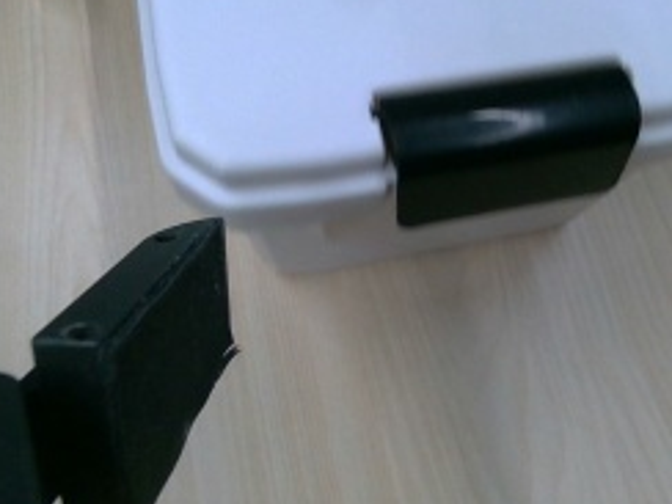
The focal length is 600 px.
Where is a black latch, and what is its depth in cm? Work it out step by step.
Pixel: (510, 144)
Opposite edges: (391, 161), (636, 127)
Size in the image = sqrt((636 - 391)^2 + (161 - 127)^2) = 247 px
Actual size ≈ 6.6 cm
Depth = focal length * actual size / size in the image = 600 * 6.6 / 247 = 16.0 cm
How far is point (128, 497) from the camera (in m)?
0.068
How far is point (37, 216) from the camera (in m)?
0.281
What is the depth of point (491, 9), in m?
0.165
